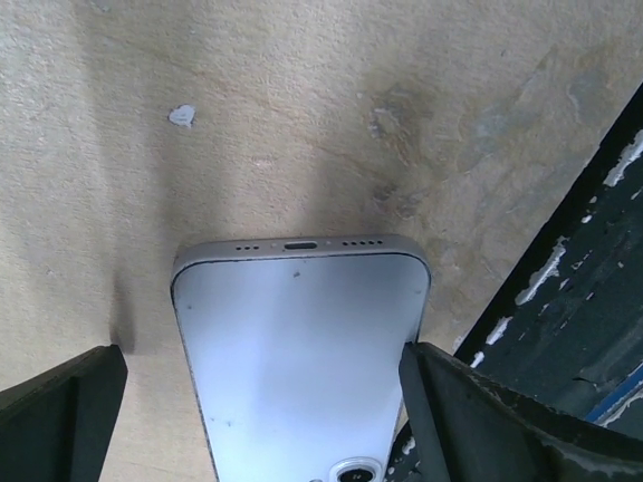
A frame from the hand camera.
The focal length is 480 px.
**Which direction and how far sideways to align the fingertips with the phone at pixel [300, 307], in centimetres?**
1.1 right

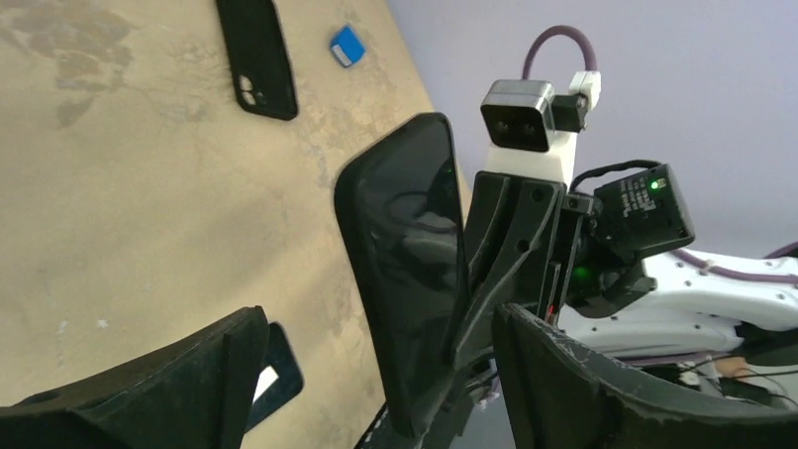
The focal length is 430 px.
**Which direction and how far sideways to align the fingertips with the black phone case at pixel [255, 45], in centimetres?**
15.0 left

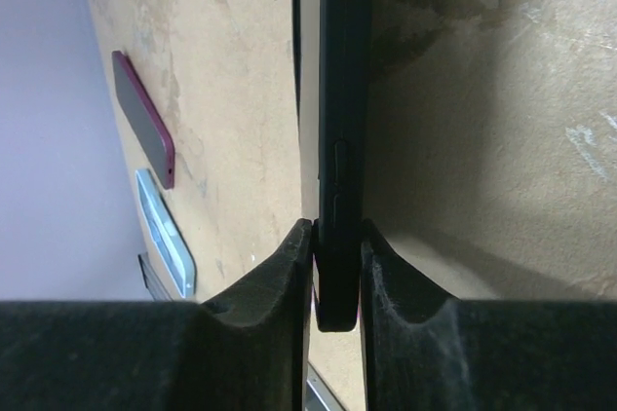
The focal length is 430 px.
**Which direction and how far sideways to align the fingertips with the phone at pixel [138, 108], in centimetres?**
19.5 left

